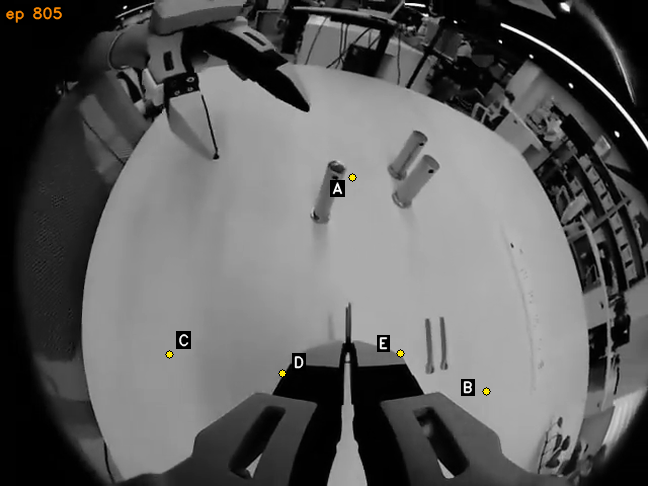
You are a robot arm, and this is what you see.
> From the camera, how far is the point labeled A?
9.2 in
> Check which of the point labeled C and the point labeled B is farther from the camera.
The point labeled B
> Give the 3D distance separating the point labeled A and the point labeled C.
9.9 in
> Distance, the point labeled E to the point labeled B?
5.6 in
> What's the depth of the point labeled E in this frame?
6.4 in
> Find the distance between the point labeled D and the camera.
5.3 in
